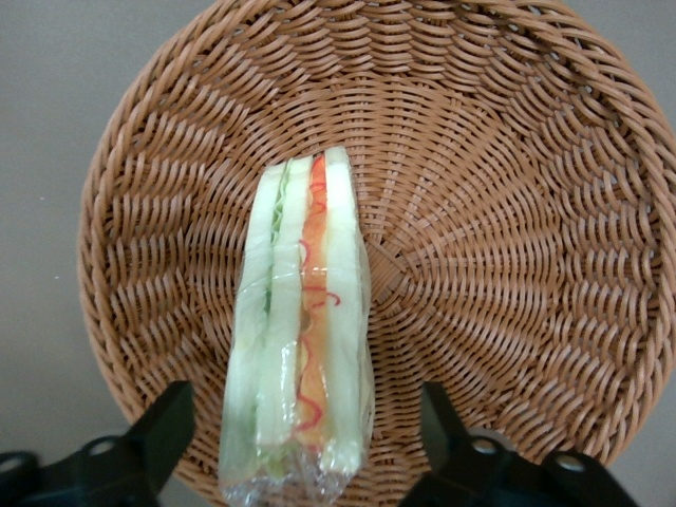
The arm brings its fingertips to the sandwich at x=300, y=326 by translating the gripper 0.1 inches left, 1.1 inches up and 0.2 inches back.
